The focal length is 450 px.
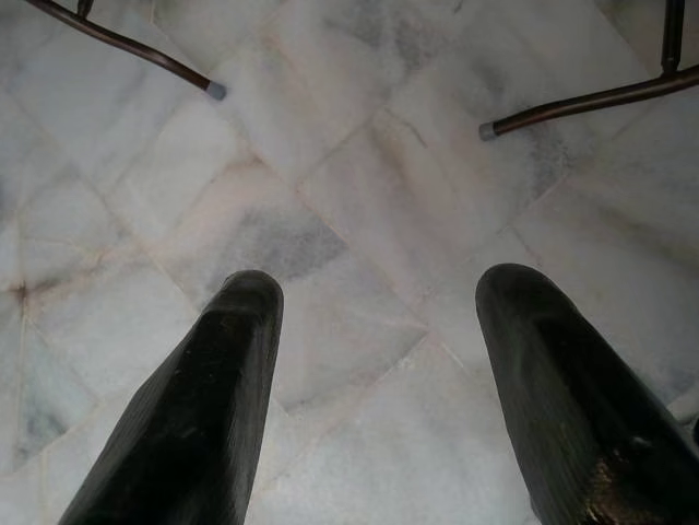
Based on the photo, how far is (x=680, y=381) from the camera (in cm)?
59.6

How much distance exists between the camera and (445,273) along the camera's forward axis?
0.660 metres

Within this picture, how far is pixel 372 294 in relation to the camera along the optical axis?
2.204 feet

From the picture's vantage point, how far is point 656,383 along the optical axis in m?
0.599

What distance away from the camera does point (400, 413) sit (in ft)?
2.100

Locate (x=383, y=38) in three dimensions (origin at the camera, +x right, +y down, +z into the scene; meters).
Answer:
(0.050, -0.376, 0.741)

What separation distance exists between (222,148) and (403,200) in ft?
1.066

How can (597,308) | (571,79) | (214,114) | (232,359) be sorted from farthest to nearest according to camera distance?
(214,114), (571,79), (597,308), (232,359)

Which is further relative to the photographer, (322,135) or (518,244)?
(322,135)

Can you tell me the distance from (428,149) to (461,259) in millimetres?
182

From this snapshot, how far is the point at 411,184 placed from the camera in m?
0.689

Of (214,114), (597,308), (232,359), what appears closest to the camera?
(232,359)

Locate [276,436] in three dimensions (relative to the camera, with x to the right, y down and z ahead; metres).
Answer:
(-0.115, 0.261, 0.663)

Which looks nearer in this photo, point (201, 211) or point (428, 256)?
point (428, 256)

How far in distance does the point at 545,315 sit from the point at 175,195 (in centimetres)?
77.0

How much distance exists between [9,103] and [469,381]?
988 millimetres

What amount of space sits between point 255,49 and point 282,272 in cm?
40.8

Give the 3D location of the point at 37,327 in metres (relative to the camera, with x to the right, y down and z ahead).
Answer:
(-0.550, 0.113, 0.765)

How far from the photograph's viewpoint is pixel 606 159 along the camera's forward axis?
2.149 feet

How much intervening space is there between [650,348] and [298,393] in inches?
19.81

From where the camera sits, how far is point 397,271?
67.1 cm

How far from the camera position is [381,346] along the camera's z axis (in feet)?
2.160

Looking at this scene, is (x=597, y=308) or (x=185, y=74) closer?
(x=597, y=308)
